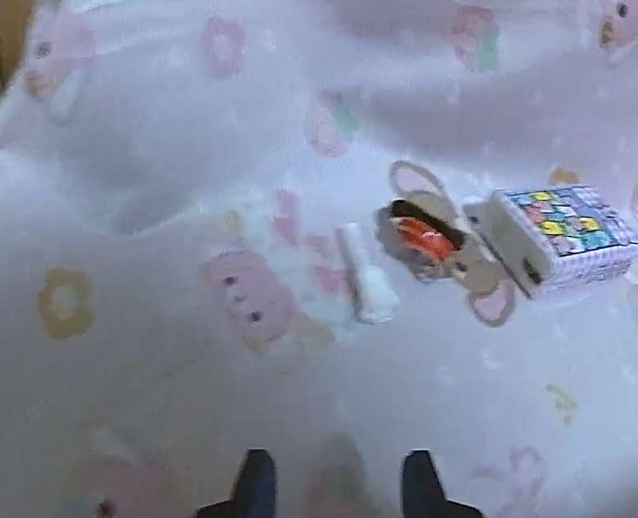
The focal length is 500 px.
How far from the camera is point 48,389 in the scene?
0.508ft

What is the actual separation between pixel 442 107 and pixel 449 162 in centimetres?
3.3

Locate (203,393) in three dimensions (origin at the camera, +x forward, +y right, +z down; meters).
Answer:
(0.162, -0.040, 0.045)

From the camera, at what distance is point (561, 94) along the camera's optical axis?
0.726ft

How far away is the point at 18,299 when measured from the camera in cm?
17.7

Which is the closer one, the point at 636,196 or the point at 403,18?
the point at 403,18

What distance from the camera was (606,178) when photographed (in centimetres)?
26.1

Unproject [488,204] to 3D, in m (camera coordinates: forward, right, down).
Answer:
(0.230, 0.081, -0.028)

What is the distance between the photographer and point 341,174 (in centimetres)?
23.8

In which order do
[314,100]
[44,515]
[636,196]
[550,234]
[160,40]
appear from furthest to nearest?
1. [636,196]
2. [314,100]
3. [550,234]
4. [160,40]
5. [44,515]

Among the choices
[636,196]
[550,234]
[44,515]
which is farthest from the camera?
[636,196]

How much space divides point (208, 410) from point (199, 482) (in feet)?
0.085

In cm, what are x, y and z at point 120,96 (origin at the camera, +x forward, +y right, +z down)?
(18.6, -8.1, -6.9)

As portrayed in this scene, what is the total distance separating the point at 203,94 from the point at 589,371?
0.202 meters

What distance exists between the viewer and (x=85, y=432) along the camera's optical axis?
146 millimetres

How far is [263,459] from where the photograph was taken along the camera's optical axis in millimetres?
107

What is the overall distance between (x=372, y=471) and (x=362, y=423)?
1.8 centimetres

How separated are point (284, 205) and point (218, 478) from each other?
0.129 m

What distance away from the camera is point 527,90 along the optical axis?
0.723 ft

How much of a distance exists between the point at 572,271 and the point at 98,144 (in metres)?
0.212

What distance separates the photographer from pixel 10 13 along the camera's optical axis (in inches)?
19.62

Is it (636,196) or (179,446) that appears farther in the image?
(636,196)

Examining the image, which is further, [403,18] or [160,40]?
[403,18]
